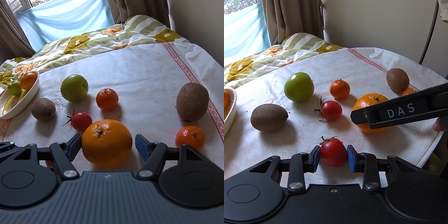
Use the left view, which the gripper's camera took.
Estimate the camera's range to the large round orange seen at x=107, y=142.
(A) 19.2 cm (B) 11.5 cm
(B)
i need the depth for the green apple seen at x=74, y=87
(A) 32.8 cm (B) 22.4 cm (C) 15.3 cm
(B)
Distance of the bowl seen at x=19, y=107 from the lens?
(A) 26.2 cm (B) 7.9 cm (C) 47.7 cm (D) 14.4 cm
(A)
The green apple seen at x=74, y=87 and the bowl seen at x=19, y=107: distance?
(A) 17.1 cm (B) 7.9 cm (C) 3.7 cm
(A)
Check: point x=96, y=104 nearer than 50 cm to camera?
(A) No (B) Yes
(B)
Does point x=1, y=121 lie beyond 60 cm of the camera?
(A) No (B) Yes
(A)
